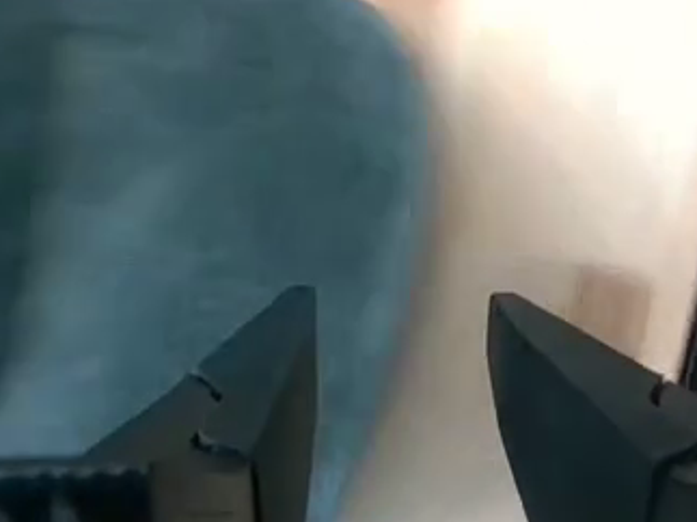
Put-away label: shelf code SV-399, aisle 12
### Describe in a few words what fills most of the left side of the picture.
a blurry, teal, fabric-like item with a curved edge

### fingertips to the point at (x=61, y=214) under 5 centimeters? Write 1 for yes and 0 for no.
0

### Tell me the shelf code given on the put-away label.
SV-399

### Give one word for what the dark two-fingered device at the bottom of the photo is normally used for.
grasping

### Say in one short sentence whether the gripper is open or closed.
The gripper is open.

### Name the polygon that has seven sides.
a heptagon

